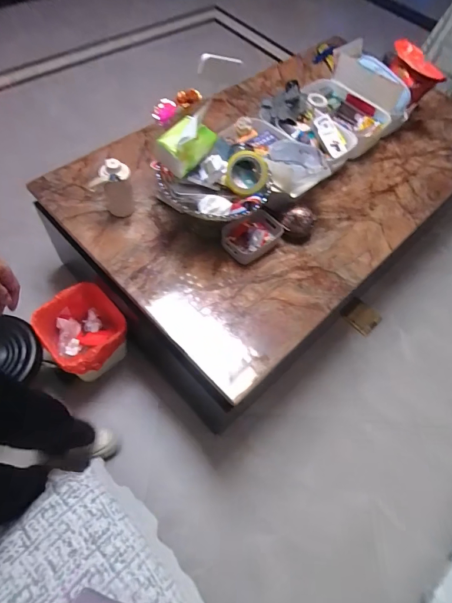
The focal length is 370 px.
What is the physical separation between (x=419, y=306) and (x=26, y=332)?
1.515 m

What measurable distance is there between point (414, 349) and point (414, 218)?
0.540 m

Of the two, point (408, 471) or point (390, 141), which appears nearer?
point (408, 471)

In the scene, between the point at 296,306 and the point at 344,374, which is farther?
the point at 344,374

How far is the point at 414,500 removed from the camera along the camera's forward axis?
1.186 metres

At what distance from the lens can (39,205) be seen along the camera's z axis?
1.176 metres

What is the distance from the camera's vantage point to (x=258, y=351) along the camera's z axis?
3.022 ft

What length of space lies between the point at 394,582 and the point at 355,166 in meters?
1.320

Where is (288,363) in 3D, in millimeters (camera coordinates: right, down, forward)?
(227, 223, 1350)

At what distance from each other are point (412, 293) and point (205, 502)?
3.890ft

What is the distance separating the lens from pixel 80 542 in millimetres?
694

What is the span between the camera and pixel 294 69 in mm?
1731

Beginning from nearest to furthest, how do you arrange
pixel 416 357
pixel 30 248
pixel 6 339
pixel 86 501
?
pixel 86 501 < pixel 6 339 < pixel 416 357 < pixel 30 248

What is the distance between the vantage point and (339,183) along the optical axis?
128.5cm

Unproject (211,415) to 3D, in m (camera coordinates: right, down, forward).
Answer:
(-0.049, 0.382, 1.244)

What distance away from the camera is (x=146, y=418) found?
1.259 metres

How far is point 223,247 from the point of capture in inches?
42.59

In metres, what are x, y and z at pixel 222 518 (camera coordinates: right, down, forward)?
(-0.010, 0.642, 1.098)

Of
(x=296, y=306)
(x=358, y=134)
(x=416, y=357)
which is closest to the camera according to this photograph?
(x=296, y=306)

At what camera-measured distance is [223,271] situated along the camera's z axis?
1.044m

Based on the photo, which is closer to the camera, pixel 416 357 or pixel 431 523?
pixel 431 523

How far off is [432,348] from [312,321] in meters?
0.786

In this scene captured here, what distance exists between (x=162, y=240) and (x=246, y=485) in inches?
31.18
